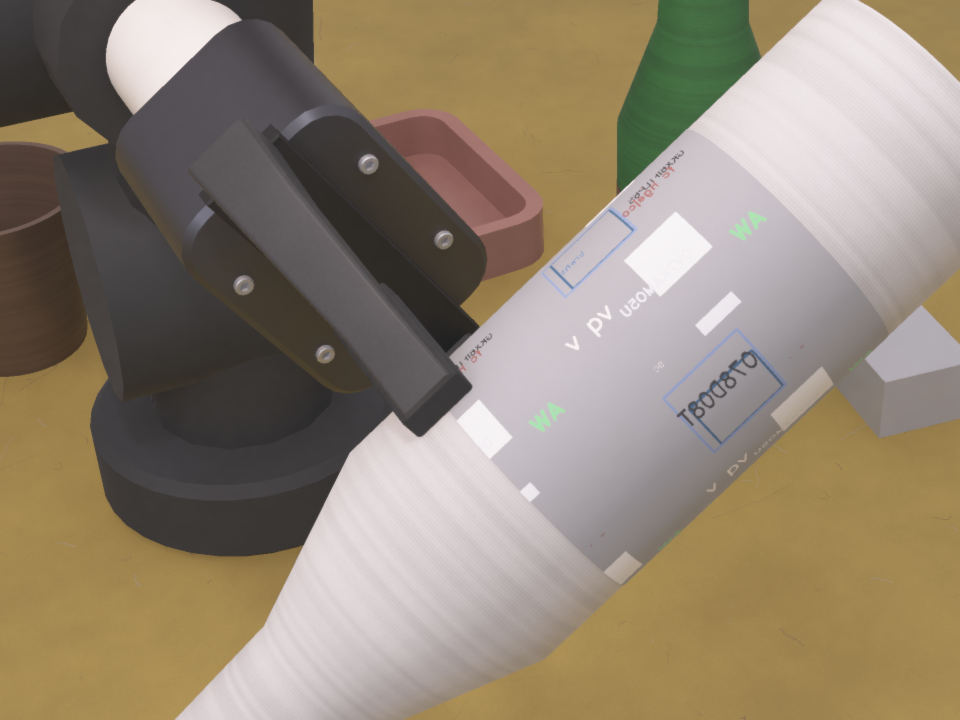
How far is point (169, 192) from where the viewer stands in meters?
0.424

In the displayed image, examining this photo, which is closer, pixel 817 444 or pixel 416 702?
pixel 416 702

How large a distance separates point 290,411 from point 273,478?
0.095ft

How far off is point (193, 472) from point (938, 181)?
374mm

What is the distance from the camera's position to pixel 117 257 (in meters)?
0.590

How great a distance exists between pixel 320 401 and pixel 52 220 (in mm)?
147

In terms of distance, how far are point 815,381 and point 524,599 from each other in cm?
7.2

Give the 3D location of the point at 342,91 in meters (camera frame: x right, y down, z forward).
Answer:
(-0.077, -0.149, 0.972)

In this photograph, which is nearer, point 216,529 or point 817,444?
point 216,529

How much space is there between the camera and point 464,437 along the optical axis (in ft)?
1.130

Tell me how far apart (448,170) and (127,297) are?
32.2 centimetres

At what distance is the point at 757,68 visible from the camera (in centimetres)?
35.7

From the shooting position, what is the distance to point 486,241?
79.6cm

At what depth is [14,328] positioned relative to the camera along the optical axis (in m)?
0.744

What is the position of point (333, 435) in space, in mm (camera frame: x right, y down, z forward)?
(-55, 29, 661)

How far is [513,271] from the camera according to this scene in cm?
81.3

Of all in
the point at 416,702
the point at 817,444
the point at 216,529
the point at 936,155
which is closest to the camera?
the point at 936,155

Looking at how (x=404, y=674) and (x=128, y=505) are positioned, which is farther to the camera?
(x=128, y=505)

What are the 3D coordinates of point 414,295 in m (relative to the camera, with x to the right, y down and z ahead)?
(-0.017, -0.016, 0.447)

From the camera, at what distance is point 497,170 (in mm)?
841

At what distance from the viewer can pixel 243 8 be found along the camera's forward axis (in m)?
0.522

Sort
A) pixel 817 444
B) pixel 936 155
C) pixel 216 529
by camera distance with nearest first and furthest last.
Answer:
1. pixel 936 155
2. pixel 216 529
3. pixel 817 444

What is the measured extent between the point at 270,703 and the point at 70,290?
1.408 ft
